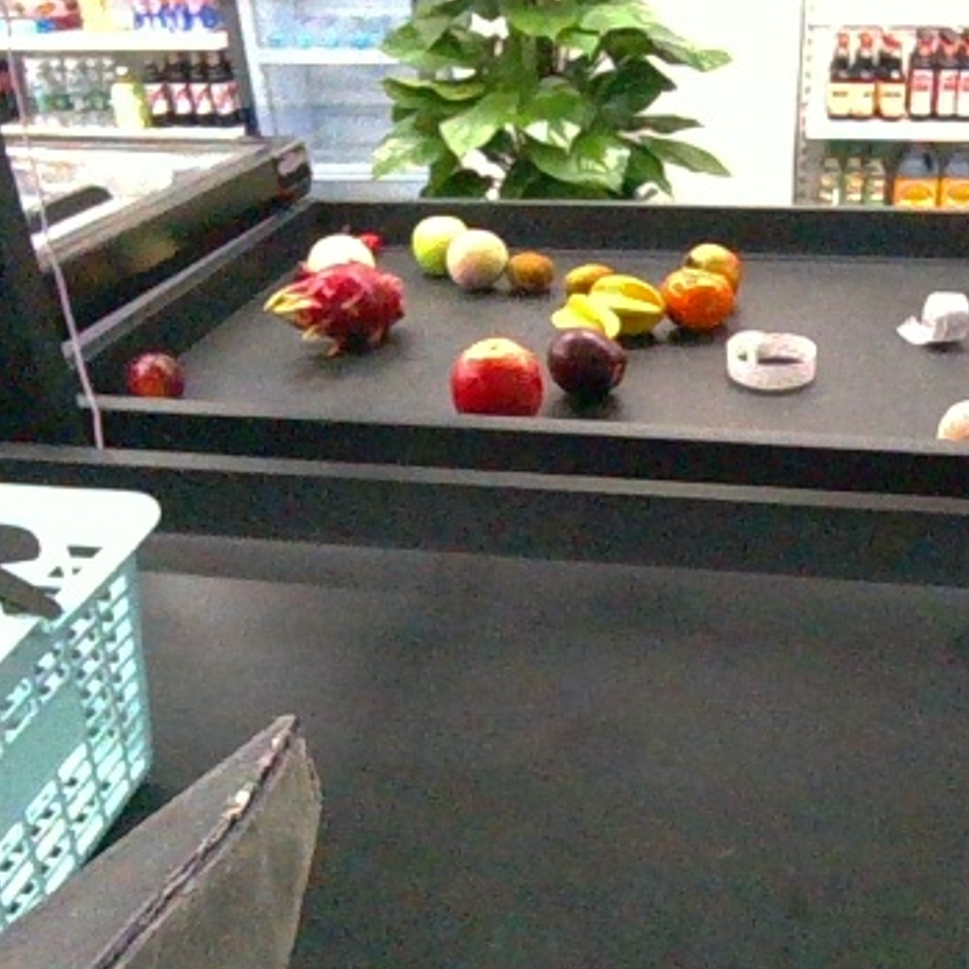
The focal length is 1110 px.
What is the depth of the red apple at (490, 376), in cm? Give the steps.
Actual span ≈ 8.7 cm
Edge pixels: (453, 376), (542, 376)
Apparent span = 542 − 453 = 89 px
Distance from the camera = focal length × actual span ÷ apparent span = 1110 × 8.7 ÷ 89 = 108.5 cm
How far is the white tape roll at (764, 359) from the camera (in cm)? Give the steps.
Actual span ≈ 9.3 cm
Edge pixels: (728, 360), (814, 360)
Apparent span = 814 − 728 = 86 px
Distance from the camera = focal length × actual span ÷ apparent span = 1110 × 9.3 ÷ 86 = 120.0 cm
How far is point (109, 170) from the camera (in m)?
1.47
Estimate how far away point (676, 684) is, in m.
0.77
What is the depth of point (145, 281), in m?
1.28
